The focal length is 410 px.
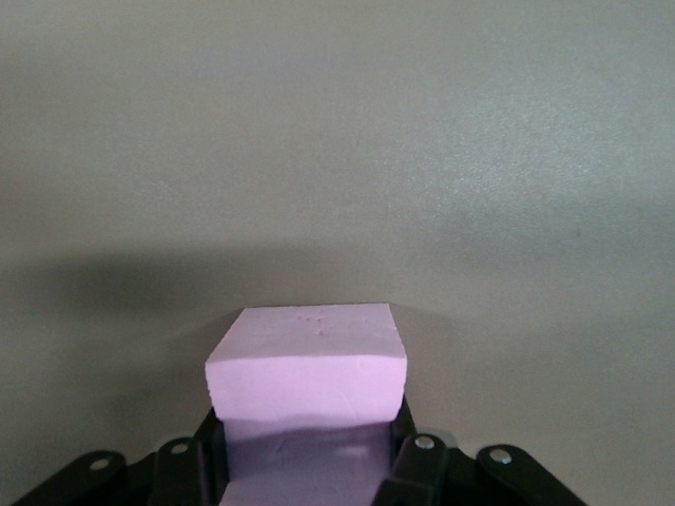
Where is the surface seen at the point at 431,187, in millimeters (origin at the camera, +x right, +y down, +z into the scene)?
(40, -30, 178)

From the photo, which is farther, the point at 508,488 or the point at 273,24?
the point at 273,24

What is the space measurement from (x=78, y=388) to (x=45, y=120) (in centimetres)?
12.2

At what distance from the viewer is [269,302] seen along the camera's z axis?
183mm

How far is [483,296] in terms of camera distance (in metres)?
0.18

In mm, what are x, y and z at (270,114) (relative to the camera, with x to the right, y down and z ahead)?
(-30, -61, 176)

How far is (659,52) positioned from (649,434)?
0.17 metres

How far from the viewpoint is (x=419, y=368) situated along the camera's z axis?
0.606 feet

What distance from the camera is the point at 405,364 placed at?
4.87 inches

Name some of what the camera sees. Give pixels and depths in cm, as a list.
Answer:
- pink block [306,364]: 12.2 cm

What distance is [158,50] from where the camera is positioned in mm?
174

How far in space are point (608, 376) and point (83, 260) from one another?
0.797 feet

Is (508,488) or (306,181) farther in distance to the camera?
(306,181)

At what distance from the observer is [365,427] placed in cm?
12.5

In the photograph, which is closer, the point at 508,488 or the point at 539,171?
the point at 508,488

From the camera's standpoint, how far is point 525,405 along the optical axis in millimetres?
185

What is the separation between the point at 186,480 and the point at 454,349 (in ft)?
0.41

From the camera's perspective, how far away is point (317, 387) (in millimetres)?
123
